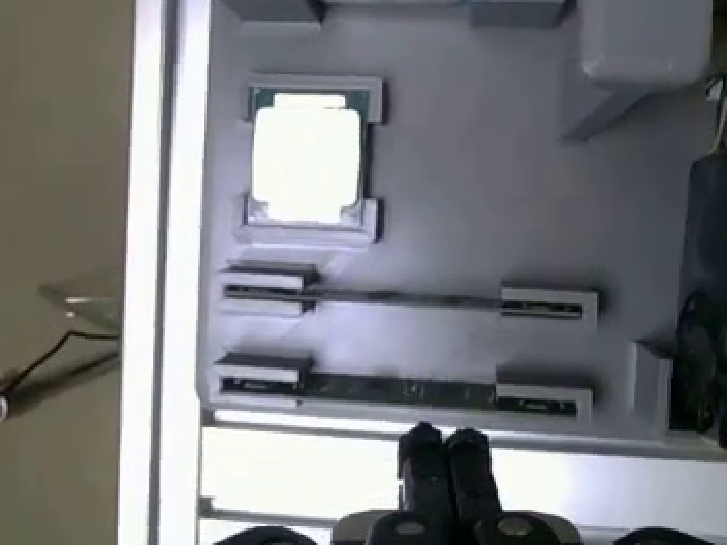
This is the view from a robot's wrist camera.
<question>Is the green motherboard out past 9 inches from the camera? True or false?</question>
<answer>Not in view.</answer>
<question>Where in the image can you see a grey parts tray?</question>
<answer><467, 178></answer>
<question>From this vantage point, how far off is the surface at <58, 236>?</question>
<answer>49.4 inches.</answer>
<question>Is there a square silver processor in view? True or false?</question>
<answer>True.</answer>
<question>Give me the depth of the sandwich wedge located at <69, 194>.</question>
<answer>Not in this picture.</answer>
